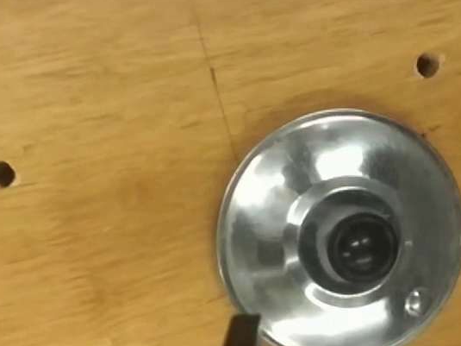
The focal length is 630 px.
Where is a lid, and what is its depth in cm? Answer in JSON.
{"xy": [265, 252], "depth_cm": 23.8}
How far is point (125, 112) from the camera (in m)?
0.23
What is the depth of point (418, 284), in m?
0.25
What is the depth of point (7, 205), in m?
0.22
